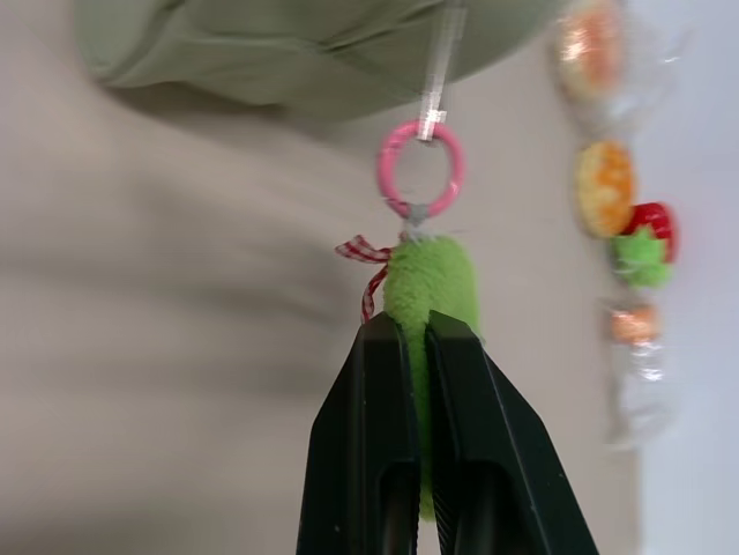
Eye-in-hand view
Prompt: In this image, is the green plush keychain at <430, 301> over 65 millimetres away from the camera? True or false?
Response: true

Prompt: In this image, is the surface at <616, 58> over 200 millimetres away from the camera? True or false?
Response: true

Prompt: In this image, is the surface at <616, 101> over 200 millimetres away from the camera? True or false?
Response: true

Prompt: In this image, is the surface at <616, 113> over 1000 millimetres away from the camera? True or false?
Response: false

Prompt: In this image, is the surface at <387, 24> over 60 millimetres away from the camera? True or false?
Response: true

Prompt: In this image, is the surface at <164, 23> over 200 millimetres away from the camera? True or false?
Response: false

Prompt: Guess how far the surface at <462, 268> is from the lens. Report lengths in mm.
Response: 104 millimetres

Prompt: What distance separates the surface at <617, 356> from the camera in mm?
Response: 484 millimetres

